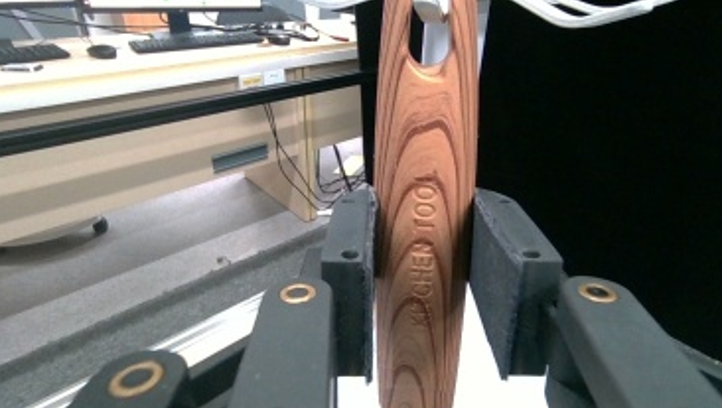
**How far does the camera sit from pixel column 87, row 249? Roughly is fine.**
167 centimeters from the camera.

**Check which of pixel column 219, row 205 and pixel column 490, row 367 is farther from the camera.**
Probably pixel column 219, row 205.

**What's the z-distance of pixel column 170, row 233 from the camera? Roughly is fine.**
The camera is 176 centimeters from pixel column 170, row 233.

